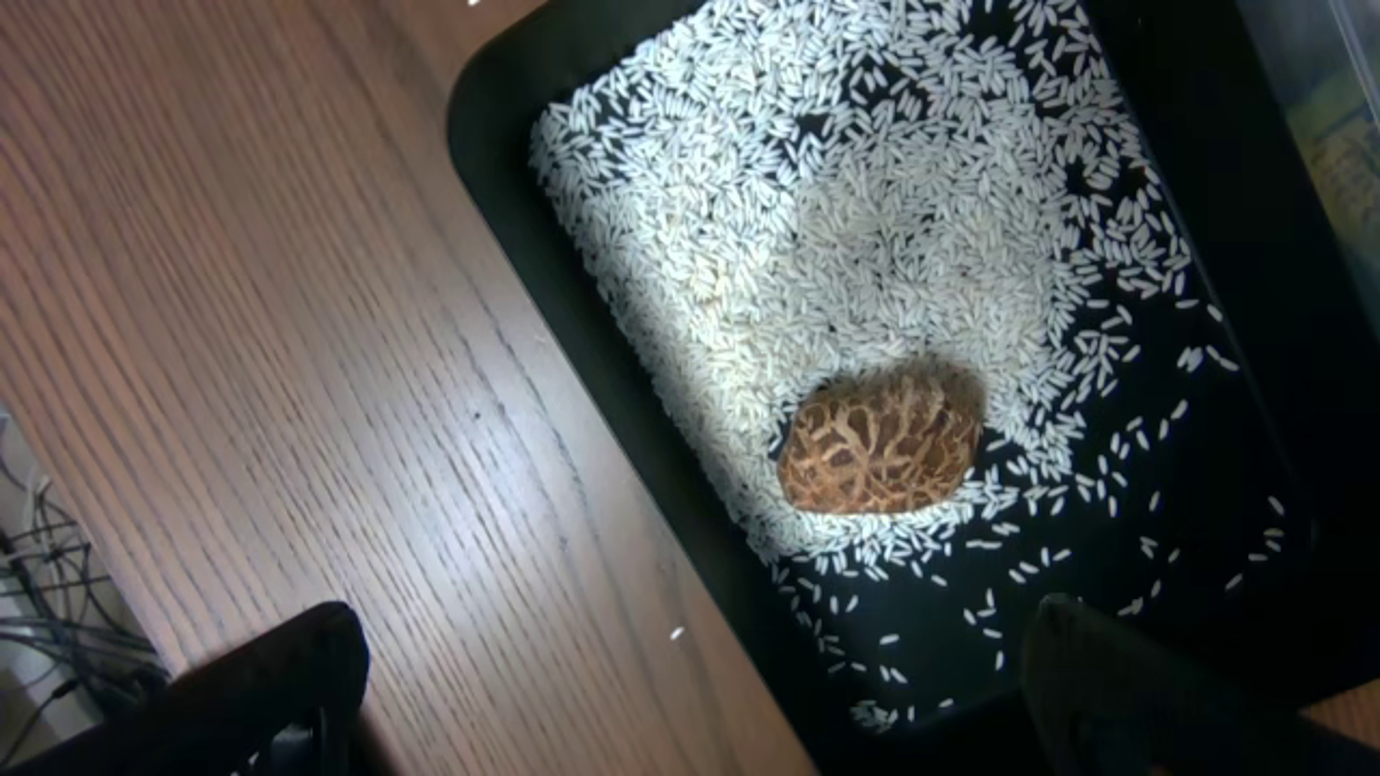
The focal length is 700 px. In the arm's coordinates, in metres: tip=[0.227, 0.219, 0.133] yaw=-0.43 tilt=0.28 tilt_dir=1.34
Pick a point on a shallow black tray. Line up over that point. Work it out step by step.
Shallow black tray: at (1281, 634)
Spot straight below the gripper: (716, 417)
Offset right in the picture ~ 0.184 m
Offset up in the picture ~ -0.065 m
Picture right, in the arm's axes = (cos(yaw), sin(yaw)) = (cos(-0.43), sin(-0.43)) = (0.909, -0.417)
Picture up, in the arm's axes = (-sin(yaw), cos(yaw)) = (0.417, 0.909)
Move = offset right * picture right + offset up * picture up = 0.184 * (0.909, -0.417) + (-0.065) * (0.417, 0.909) = (0.140, -0.136) m
Target = tip + move = (0.227, 0.219) + (0.140, -0.136) = (0.367, 0.083) m
Length of the move = sqrt(0.140**2 + (-0.136)**2) = 0.195 m
Lined up to begin with (within 0.02 m)? 0.195 >= 0.02, so no
